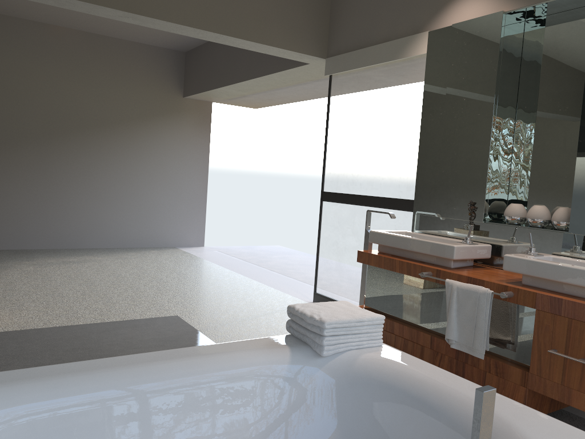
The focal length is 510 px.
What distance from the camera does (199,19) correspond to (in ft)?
13.2

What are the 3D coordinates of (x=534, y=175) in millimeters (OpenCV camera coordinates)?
(1535, -249, 3214)

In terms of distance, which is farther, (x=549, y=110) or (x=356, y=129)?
(x=356, y=129)

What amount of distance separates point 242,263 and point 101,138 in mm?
2701

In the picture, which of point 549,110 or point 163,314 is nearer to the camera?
point 549,110

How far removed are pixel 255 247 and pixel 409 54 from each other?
519 cm

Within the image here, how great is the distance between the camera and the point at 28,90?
6632 millimetres

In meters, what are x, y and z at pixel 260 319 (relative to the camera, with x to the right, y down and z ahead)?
(-0.26, 0.87, 4.20)

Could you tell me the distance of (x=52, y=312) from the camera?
13.1 ft

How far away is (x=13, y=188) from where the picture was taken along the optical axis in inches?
262

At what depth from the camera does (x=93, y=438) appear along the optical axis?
5.11ft

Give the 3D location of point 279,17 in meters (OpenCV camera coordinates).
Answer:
(-0.11, -1.72, 4.41)

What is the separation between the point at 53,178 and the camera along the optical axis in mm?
6899

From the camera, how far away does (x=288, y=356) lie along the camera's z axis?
1.98 m

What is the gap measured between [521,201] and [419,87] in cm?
344

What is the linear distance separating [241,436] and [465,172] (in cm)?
232

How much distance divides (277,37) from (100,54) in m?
3.74

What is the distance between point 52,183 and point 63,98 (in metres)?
1.16

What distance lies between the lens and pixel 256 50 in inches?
180

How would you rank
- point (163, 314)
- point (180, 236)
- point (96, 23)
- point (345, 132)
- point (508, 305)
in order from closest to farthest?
point (508, 305) → point (163, 314) → point (96, 23) → point (345, 132) → point (180, 236)

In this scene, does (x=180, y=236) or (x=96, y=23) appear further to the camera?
(x=180, y=236)

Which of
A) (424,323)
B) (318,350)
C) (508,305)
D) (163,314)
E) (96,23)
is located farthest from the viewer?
(96,23)

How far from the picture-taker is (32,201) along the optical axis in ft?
22.2
